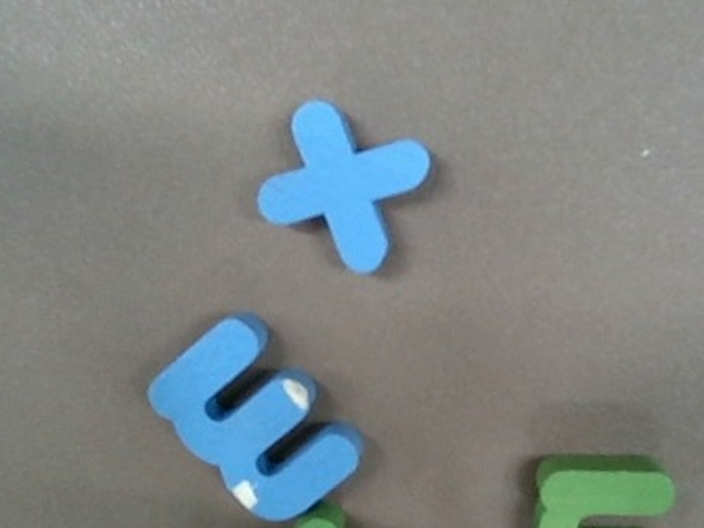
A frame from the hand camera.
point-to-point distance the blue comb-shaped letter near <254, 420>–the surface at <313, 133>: 5.2 cm
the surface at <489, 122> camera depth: 14.4 cm
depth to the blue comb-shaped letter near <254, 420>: 14.6 cm
